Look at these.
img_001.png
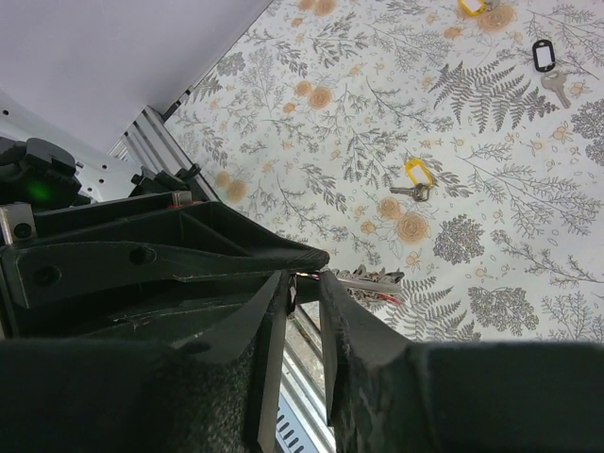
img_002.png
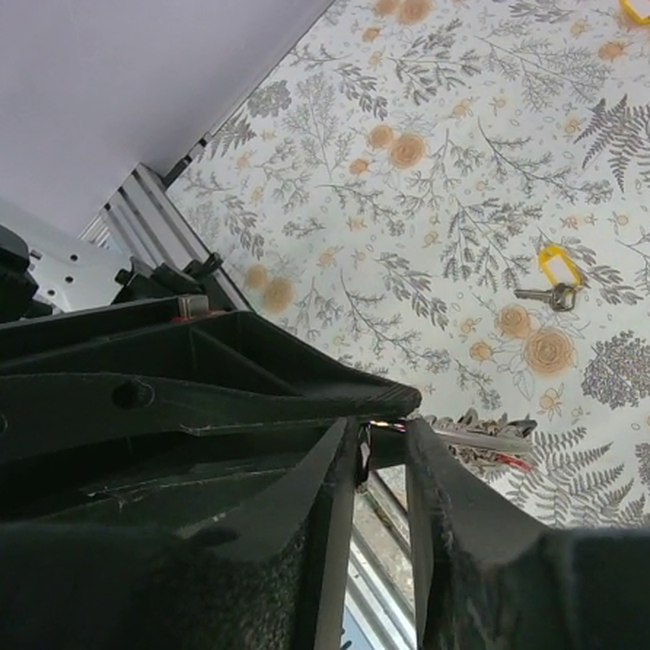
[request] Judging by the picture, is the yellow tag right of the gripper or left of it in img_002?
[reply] right
